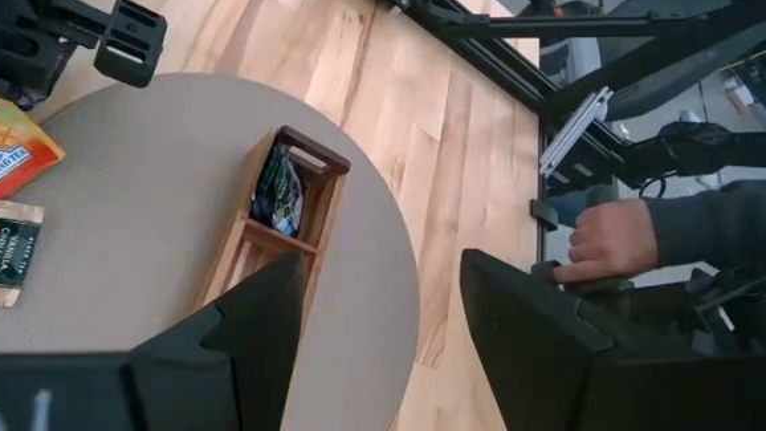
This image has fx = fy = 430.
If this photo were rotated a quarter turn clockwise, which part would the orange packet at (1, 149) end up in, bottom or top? top
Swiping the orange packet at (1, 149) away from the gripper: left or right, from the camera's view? left
